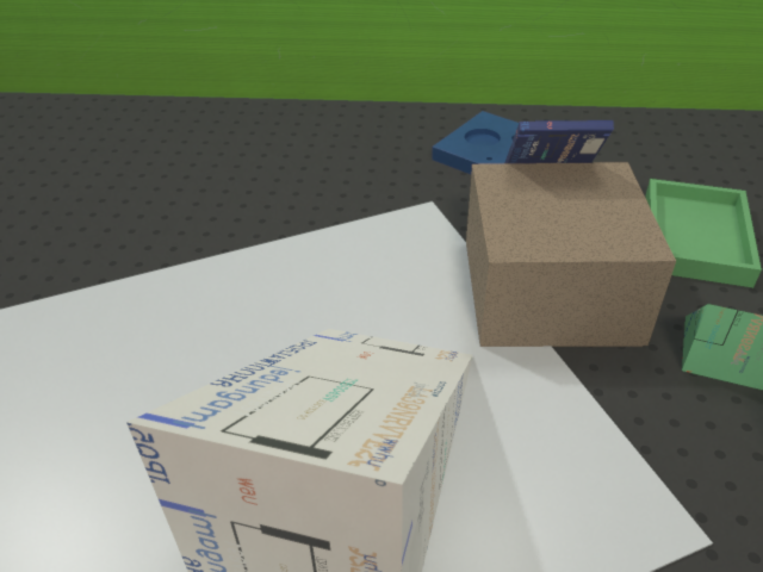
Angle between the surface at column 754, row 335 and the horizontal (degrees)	90
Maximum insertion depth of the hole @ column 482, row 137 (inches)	0.2
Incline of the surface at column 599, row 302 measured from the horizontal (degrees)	90
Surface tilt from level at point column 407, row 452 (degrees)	36
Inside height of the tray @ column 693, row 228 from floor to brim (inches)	0.4
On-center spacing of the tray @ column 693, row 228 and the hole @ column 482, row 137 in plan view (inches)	7.3
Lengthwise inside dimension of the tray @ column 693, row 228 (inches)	3.4
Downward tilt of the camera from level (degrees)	41
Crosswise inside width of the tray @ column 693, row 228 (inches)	2.3
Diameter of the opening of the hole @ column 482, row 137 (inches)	1.2
